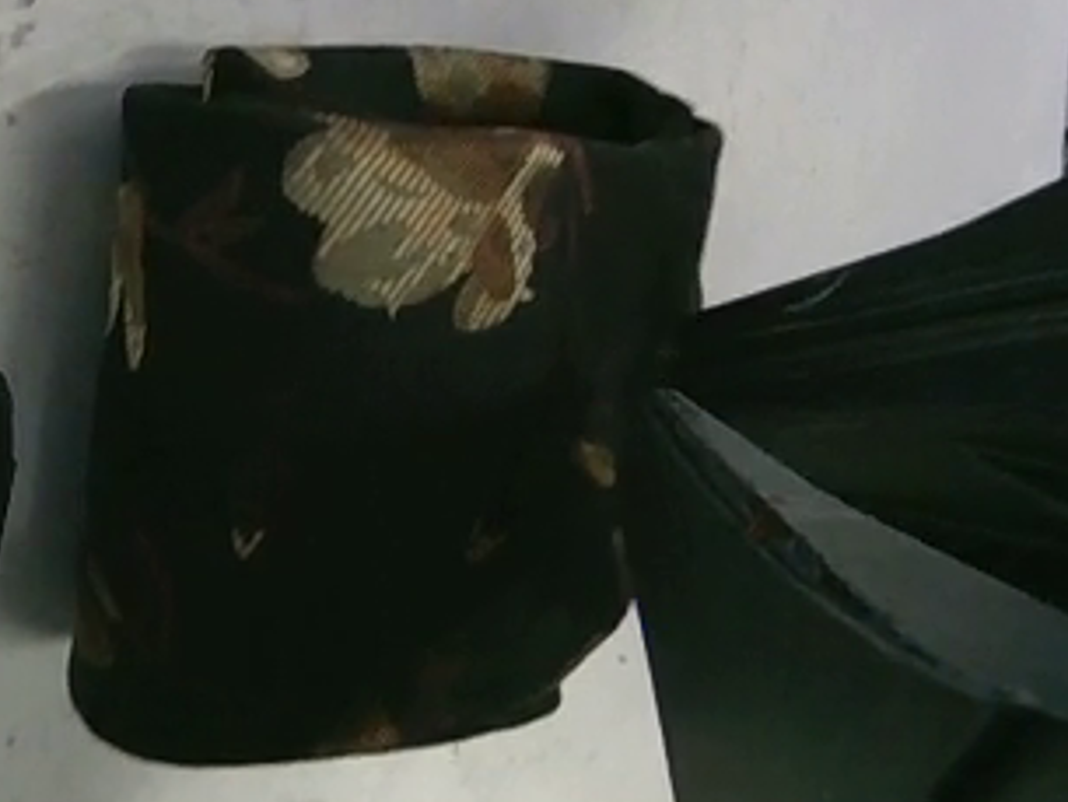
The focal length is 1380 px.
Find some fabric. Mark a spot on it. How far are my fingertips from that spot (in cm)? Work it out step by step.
Where the fingertips would meet: pixel (307, 412), depth: about 14.9 cm
Fabric: pixel (404, 271), depth: about 13.3 cm
Forward = object depth - fingertip depth = 13.3 - 14.9 = -1.6 cm
Right of the fingertips: about 1.0 cm
Down from the fingertips: about -1.5 cm
Total distance = sqrt(forward^2 + right^2 + down^2) = sqrt((-1.6)^2 + 1.0^2 + (-1.5)^2) = 2.4 cm
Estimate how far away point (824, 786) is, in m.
0.09
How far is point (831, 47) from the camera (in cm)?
37.5
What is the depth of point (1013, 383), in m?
0.15
